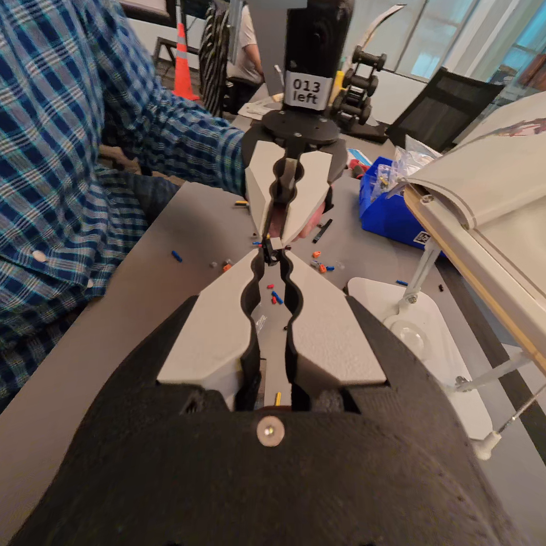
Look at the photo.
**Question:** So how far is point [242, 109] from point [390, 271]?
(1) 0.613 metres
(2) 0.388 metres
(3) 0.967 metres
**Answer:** (3) 0.967 metres

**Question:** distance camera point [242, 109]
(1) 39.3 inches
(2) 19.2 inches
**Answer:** (1) 39.3 inches

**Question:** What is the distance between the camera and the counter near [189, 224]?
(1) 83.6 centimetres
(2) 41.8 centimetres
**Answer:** (2) 41.8 centimetres

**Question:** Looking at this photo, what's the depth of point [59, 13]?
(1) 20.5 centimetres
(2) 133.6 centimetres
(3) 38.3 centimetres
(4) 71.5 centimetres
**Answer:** (1) 20.5 centimetres

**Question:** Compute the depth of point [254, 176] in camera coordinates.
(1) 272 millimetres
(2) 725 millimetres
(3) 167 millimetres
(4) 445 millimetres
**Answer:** (3) 167 millimetres

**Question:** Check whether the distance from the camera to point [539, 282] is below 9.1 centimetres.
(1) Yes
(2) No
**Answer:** (2) No

